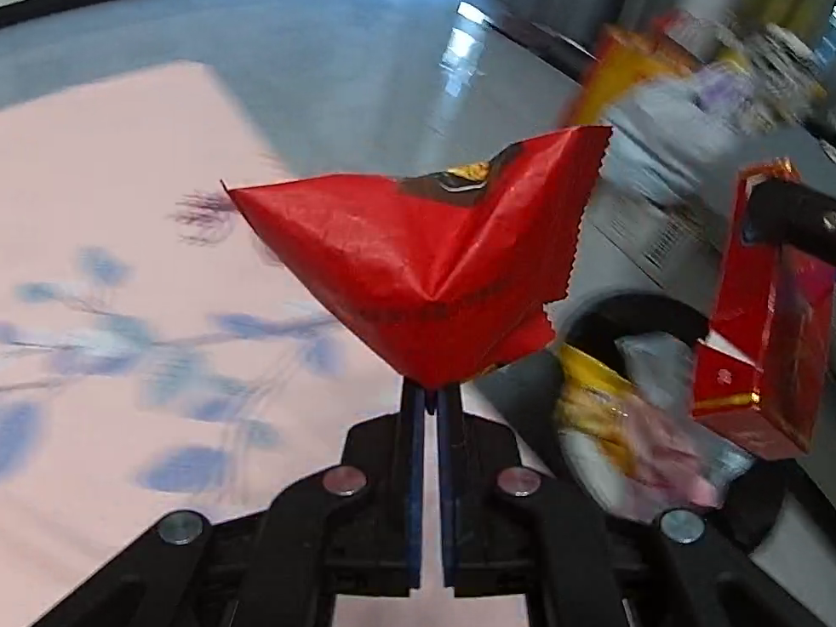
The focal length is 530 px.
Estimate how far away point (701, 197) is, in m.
0.708
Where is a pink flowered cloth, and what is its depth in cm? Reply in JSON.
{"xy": [21, 299], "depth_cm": 24.8}
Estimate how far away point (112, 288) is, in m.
0.276
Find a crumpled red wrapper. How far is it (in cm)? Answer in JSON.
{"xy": [430, 265], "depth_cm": 9.8}
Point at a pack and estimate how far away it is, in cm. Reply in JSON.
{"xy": [767, 358], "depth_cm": 12.0}
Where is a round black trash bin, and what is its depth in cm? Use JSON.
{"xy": [627, 316], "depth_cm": 39.7}
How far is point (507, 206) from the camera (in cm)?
10.2
